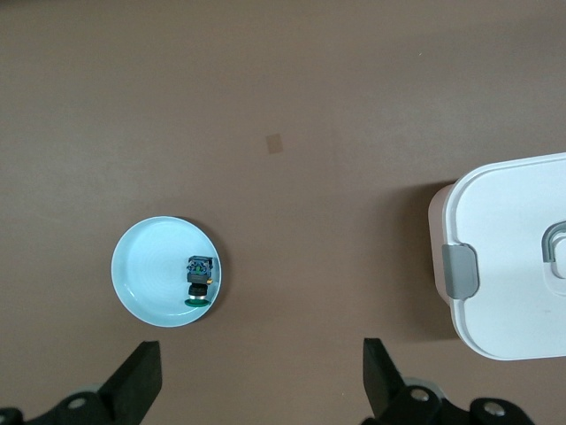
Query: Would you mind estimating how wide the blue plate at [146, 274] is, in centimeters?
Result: In reality, the blue plate at [146, 274] is 18.3 centimeters wide.
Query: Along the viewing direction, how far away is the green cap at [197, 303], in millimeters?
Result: From where the picture was taken, the green cap at [197, 303] is about 546 millimeters away.
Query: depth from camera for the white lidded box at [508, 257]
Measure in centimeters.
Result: The white lidded box at [508, 257] sits 39.1 centimeters from the camera.
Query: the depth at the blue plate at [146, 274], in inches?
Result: The range from the camera to the blue plate at [146, 274] is 22.8 inches.
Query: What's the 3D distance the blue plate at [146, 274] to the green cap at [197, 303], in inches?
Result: The distance of the blue plate at [146, 274] from the green cap at [197, 303] is about 4.3 inches.
